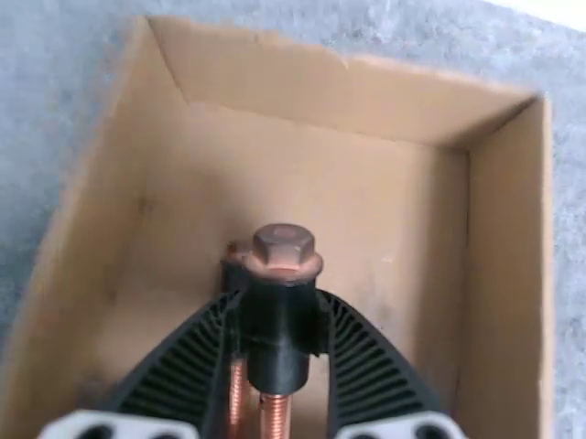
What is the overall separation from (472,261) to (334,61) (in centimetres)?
10.0

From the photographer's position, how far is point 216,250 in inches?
7.00

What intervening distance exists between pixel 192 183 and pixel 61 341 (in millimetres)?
83

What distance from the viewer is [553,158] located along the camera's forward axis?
0.210 m

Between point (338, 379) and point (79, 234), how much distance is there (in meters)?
0.092

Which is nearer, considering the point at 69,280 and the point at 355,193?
the point at 69,280

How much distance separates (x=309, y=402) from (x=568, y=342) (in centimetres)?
11.7

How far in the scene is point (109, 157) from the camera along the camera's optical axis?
0.453ft

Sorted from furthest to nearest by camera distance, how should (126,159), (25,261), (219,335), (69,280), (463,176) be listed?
(463,176)
(25,261)
(126,159)
(69,280)
(219,335)

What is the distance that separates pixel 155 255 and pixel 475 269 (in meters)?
0.135

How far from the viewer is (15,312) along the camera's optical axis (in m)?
0.165

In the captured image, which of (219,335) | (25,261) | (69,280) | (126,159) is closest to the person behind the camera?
(219,335)

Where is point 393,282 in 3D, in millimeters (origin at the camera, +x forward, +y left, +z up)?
(180, -39, -27)

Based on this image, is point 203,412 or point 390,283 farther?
point 390,283

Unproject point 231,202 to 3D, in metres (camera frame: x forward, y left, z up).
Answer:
(0.185, 0.033, 0.008)

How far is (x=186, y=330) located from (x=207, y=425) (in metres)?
0.028

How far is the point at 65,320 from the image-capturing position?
12.9 centimetres

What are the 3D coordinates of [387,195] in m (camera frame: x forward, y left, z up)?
(0.192, -0.039, 0.011)

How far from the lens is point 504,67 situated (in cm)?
22.4

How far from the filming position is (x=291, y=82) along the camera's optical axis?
17.1 cm

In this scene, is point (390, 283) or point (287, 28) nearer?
point (390, 283)

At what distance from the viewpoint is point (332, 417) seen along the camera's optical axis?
80 millimetres

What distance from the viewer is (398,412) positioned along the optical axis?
8.2 cm
